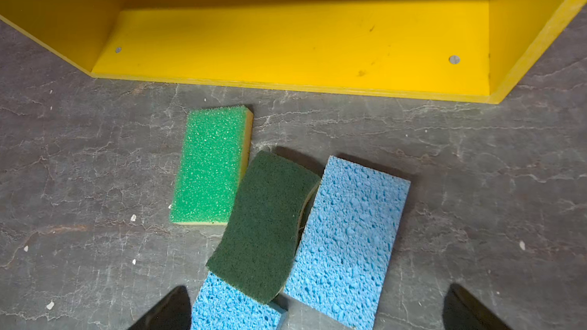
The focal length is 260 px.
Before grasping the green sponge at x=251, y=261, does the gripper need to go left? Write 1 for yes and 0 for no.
1
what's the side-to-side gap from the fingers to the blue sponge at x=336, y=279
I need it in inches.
0.8 inches to the right
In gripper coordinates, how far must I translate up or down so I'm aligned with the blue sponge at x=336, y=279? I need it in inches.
3.7 inches down
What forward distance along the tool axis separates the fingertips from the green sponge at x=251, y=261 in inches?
3.8 inches
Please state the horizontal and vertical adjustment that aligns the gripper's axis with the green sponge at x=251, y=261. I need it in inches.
1.9 inches to the left; 3.4 inches down
